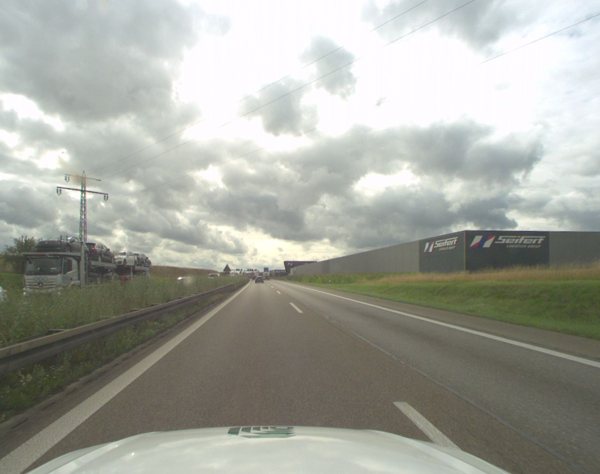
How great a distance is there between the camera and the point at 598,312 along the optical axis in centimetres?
1340

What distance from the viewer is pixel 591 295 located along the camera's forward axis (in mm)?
14849

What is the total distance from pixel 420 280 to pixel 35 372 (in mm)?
34305

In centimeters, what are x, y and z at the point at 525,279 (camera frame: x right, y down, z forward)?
(1165, 229, 2258)

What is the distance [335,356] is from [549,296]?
41.3 feet

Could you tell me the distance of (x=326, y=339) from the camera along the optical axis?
955 cm

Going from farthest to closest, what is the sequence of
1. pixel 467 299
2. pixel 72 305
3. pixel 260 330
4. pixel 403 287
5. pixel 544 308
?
pixel 403 287 → pixel 467 299 → pixel 544 308 → pixel 260 330 → pixel 72 305

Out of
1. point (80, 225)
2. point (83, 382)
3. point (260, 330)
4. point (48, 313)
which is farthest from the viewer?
point (80, 225)

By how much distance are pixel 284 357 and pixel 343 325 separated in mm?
5008

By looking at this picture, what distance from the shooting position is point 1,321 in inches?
234

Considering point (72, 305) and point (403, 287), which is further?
point (403, 287)

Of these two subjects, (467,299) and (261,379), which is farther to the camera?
(467,299)

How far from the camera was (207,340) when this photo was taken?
30.8 ft

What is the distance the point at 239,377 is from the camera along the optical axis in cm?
587

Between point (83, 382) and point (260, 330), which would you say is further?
point (260, 330)

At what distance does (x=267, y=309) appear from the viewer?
18.0 meters

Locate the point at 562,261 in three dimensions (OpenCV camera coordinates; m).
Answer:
(12.15, 1.25, 20.41)

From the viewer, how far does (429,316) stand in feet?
49.3

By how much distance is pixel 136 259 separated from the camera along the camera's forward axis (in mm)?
35752

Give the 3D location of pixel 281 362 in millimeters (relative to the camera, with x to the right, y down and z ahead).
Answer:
(-359, 2181, 6955)

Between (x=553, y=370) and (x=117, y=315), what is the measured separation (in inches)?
305

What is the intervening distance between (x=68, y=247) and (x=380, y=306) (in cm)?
1853

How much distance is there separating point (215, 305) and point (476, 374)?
55.8 ft
